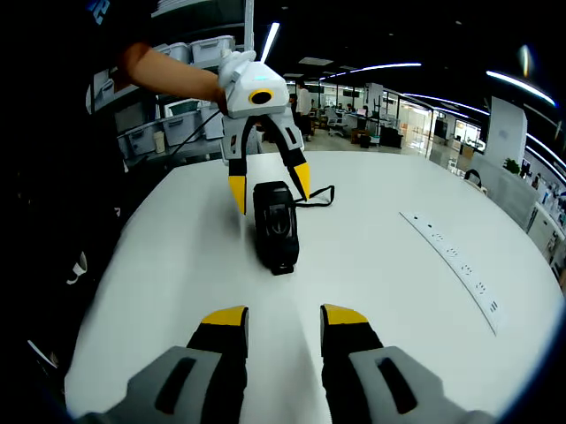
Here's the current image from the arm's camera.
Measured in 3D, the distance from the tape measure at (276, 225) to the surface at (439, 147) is 603.0 cm.
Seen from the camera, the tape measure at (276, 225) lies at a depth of 19.1 cm.
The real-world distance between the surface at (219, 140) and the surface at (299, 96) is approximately 293.5 cm.
